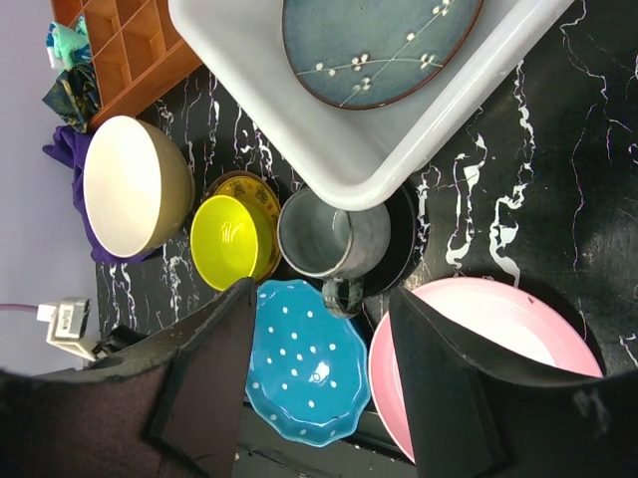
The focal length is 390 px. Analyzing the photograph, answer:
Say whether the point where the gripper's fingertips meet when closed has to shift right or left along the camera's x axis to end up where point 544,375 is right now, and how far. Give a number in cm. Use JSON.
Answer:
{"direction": "right", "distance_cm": 3.9}

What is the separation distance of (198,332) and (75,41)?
0.695m

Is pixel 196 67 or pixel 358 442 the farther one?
pixel 196 67

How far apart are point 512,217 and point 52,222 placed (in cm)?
77.4

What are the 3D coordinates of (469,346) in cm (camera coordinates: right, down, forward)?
(3.2, 2.3, 8.6)

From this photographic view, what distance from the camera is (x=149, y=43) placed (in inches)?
22.54

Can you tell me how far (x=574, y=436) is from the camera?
4.3cm

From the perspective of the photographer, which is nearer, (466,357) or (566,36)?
(466,357)

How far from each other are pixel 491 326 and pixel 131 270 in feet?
1.894

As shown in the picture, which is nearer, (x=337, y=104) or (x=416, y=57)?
(x=416, y=57)

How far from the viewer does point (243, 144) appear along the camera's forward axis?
50.3 centimetres

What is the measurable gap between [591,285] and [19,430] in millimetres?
365

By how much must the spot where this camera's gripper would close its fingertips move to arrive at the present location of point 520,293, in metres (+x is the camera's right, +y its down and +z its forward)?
(0.160, 0.021, 0.162)

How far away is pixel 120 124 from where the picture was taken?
50.5cm

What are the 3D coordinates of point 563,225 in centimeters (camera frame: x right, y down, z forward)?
(19.7, -1.5, 31.6)

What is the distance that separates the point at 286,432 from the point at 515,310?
30.4cm

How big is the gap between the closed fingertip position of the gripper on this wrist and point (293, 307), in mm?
321

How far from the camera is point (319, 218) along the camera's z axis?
0.401 metres

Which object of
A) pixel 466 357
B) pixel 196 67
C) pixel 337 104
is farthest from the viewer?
pixel 196 67

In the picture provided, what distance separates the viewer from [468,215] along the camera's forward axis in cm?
35.7

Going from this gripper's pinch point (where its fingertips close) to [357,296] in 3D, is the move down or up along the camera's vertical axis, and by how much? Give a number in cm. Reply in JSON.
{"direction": "down", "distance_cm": 3.2}

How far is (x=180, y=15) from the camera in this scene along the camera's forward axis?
0.369 metres

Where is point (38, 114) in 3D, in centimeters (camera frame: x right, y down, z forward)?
(-51.2, -23.3, 69.4)

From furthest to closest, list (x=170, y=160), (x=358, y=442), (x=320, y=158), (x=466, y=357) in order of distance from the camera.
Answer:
(x=170, y=160), (x=358, y=442), (x=320, y=158), (x=466, y=357)

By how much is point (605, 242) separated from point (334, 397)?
0.307 meters

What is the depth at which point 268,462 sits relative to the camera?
20.28 inches

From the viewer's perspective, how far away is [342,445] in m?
0.451
